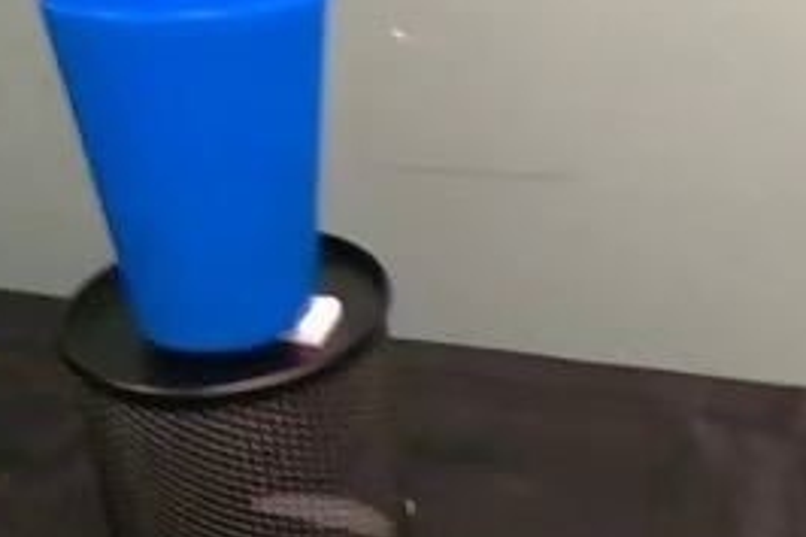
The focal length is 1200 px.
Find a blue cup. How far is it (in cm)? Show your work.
Position in the image: (189, 59)
Edge pixels: (86, 154), (319, 154)
Apparent size = 319 - 86 = 233 px
True size ≈ 4.9 cm
Depth = focal length * true size / apparent size = 1200 * 4.9 / 233 = 25.2 cm
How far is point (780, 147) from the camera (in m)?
0.73
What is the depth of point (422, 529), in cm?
37.8
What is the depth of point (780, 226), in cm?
75.0
